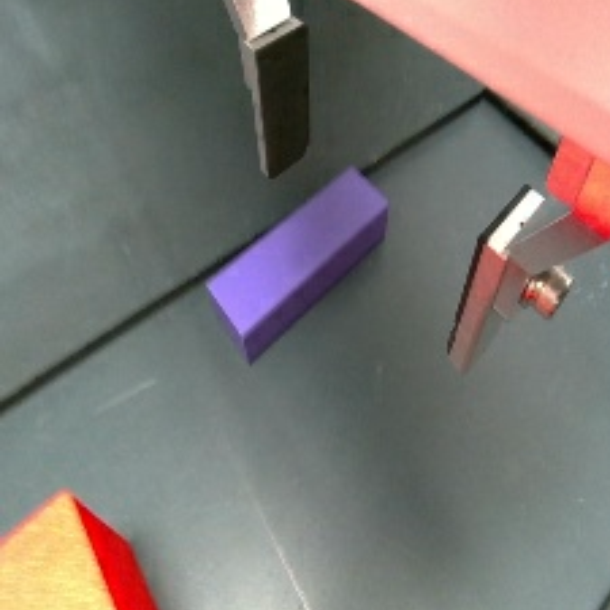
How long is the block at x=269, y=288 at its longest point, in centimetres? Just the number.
10.0
